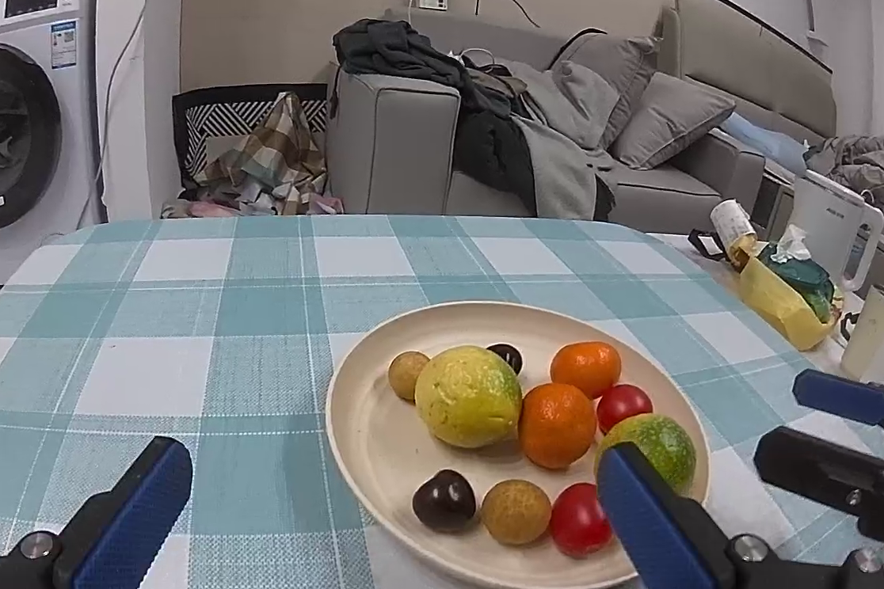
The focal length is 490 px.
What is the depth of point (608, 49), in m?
1.426
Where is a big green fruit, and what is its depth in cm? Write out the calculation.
Pixel: (466, 391)
Endpoints: (418, 413), (517, 380)
Apparent size = sqrt((517 - 418)**2 + (413 - 380)**2) = 104 px
True size ~ 5.6 cm
Depth = focal length * true size / apparent size = 490 * 5.6 / 104 = 26.4 cm
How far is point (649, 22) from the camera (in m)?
1.796
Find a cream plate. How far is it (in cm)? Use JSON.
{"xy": [386, 452], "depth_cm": 25.9}
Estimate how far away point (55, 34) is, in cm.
87.1
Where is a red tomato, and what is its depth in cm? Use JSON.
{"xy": [580, 527], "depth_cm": 19.7}
